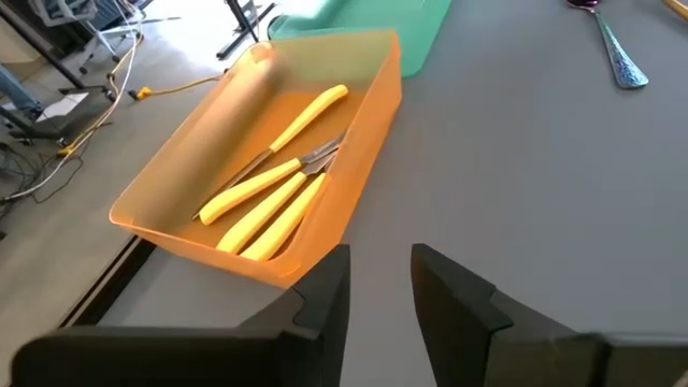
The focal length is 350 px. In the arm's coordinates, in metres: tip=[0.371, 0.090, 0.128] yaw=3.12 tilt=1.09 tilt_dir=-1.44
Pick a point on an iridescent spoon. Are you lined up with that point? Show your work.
Iridescent spoon: pixel (631, 80)
Going straight down, the gripper lands at: (428, 372)
Error right in the image ≈ 0.204 m
Error up in the image ≈ 0.207 m
Image right, in the arm's axes = (cos(yaw), sin(yaw)) = (cos(3.12), sin(3.12)) = (-1.000, 0.022)
Image up, in the arm's axes = (-sin(yaw), cos(yaw)) = (-0.022, -1.000)
Move = error right × image right + error up × image up = 0.204 × (-1.000, 0.022) + 0.207 × (-0.022, -1.000) = (-0.209, -0.203) m
Target = tip + move = (0.371, 0.090) + (-0.209, -0.203) = (0.162, -0.113) m
Length of the move = √((-0.209)² + (-0.203)²) = 0.291 m
Lined up (within 0.02 m)? 0.291 ≥ 0.02, so no
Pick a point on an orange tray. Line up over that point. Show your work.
Orange tray: pixel (287, 69)
Going straight down, the gripper lands at: (428, 372)
Error right in the image ≈ -0.113 m
Error up in the image ≈ 0.337 m
Image right, in the arm's axes = (cos(yaw), sin(yaw)) = (cos(3.12), sin(3.12)) = (-1.000, 0.022)
Image up, in the arm's axes = (-sin(yaw), cos(yaw)) = (-0.022, -1.000)
Move = error right × image right + error up × image up = -0.113 × (-1.000, 0.022) + 0.337 × (-0.022, -1.000) = (0.106, -0.339) m
Target = tip + move = (0.371, 0.090) + (0.106, -0.339) = (0.477, -0.249) m
Length of the move = √(0.106² + (-0.339)²) = 0.355 m
Lined up to begin with (within 0.02 m)? 0.355 ≥ 0.02, so no
